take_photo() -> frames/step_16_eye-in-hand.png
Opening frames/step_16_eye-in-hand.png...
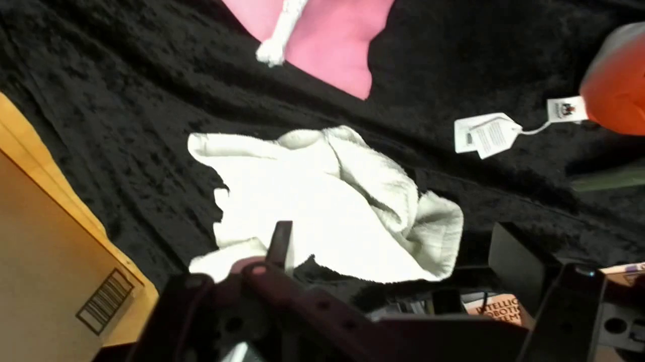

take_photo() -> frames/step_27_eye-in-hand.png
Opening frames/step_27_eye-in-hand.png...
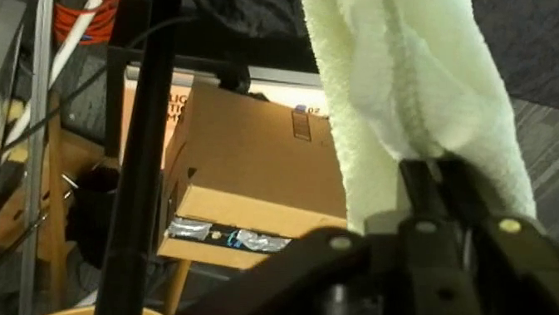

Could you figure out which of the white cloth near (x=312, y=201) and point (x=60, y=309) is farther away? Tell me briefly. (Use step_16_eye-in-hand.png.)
The farther one is point (x=60, y=309).
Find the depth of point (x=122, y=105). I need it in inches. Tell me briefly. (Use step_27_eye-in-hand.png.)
49.5 inches.
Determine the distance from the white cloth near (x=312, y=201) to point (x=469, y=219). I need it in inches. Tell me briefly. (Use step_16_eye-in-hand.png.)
The distance is about 6.4 inches.
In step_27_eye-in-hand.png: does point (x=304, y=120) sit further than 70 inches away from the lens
no
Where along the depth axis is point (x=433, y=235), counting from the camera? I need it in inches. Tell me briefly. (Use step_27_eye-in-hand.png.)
I'd say 4.9 inches.
